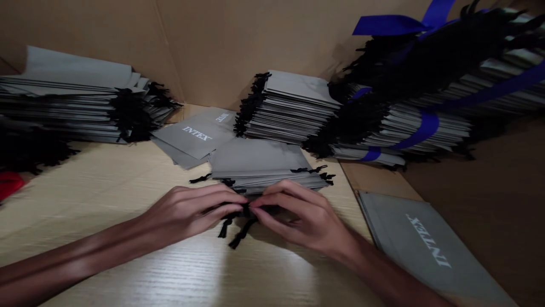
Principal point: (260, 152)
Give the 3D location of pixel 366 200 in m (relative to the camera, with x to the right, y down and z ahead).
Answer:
(0.225, 0.136, 0.284)

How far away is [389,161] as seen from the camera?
32.9cm

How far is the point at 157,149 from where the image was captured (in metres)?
0.311

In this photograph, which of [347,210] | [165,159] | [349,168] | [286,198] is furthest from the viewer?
[349,168]

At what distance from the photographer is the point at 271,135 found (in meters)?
0.360

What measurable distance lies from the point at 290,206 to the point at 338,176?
0.240 meters

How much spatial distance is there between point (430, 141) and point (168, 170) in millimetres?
515

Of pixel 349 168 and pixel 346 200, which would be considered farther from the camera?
pixel 349 168

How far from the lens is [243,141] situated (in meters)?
0.372

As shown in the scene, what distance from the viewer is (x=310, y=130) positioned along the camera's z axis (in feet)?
1.094

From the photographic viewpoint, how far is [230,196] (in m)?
0.181

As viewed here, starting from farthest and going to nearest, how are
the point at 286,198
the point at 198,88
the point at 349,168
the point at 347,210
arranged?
the point at 198,88
the point at 349,168
the point at 347,210
the point at 286,198

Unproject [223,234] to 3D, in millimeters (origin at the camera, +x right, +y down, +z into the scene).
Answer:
(-56, 168, 204)

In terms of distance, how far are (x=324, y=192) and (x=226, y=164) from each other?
232 mm

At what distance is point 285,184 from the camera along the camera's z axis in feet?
0.600

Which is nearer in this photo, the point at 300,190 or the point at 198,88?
the point at 300,190

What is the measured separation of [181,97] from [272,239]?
23.85 inches

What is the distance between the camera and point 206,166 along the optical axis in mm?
298

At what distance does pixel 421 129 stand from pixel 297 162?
235 mm

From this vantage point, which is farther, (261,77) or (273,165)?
(261,77)

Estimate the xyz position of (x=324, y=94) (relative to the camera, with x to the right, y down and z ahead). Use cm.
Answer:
(17.4, -20.7, 36.1)

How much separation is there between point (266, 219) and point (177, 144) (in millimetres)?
300

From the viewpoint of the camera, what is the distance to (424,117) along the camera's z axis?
0.235 m
